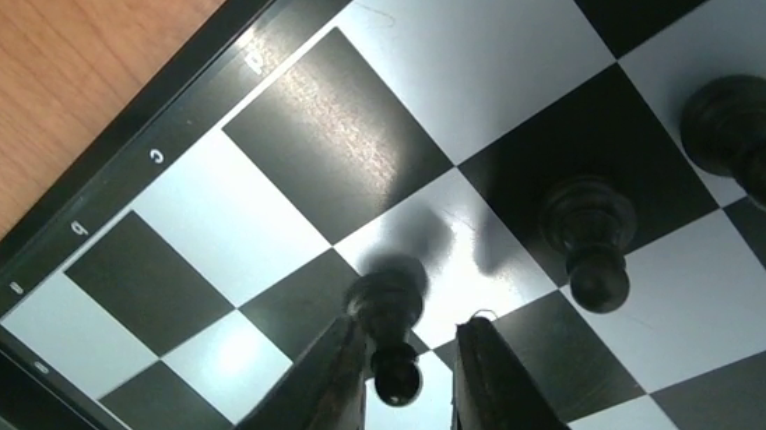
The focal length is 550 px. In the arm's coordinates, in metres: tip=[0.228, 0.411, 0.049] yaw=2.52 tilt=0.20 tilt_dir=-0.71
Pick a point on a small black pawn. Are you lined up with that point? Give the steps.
Small black pawn: pixel (741, 122)
Spot straight below the gripper: (414, 346)
Error right in the image: about 0.044 m
Error up in the image: about 0.044 m
Image right, in the arm's axes = (cos(yaw), sin(yaw)) = (cos(2.52), sin(2.52)) = (-0.813, 0.582)
Image up, in the arm's axes = (-sin(yaw), cos(yaw)) = (-0.582, -0.813)
Move = error right * image right + error up * image up = 0.044 * (-0.813, 0.582) + 0.044 * (-0.582, -0.813) = (-0.061, -0.010) m
Goal = tip + move = (0.228, 0.411) + (-0.061, -0.010) = (0.167, 0.401) m
Length of the move = sqrt((-0.061)^2 + (-0.010)^2) = 0.062 m
Lined up (within 0.02 m)? 0.062 >= 0.02, so no
